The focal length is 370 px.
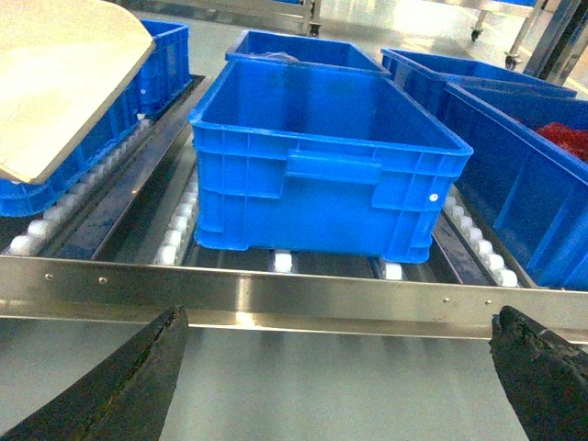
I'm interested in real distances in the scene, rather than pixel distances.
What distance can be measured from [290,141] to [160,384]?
335 mm

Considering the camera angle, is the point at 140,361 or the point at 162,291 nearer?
the point at 140,361

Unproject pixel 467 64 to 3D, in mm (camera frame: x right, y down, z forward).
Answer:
(528, -510, 1148)

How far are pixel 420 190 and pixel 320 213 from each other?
12.3 cm

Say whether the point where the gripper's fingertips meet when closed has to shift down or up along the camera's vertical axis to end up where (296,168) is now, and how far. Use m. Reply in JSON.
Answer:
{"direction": "up", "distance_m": 0.087}

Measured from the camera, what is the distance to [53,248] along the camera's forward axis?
493 mm

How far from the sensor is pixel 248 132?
1.261 ft

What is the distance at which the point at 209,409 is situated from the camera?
65.3cm

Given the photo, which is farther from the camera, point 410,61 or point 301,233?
point 410,61

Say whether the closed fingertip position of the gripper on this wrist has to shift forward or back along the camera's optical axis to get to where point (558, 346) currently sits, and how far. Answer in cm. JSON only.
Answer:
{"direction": "back", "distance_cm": 2.1}

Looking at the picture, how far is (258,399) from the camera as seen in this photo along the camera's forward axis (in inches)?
26.73

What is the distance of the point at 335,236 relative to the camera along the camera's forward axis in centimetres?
47.8

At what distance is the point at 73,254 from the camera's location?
42.7 centimetres

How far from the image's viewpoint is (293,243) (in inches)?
18.96

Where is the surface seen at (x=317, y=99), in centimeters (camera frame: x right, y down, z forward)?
(4.0, -27.4, 78.8)

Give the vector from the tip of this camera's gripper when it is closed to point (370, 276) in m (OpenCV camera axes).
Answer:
(0.093, 0.046, 0.422)

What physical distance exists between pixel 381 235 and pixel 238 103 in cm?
45.9

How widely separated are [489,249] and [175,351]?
0.578m

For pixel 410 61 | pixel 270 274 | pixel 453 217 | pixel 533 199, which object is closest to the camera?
pixel 270 274

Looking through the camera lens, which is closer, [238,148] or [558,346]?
[558,346]

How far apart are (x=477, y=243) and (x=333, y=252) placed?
0.255m

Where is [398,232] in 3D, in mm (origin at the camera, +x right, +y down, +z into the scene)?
(129, 7, 478)

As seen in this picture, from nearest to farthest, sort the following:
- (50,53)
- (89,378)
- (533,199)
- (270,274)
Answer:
(89,378), (50,53), (270,274), (533,199)

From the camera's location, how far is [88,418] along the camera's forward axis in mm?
63

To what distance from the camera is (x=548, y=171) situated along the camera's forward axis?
19.51 inches

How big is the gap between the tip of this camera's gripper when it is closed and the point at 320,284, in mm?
333

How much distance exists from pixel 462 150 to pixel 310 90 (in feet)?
1.434
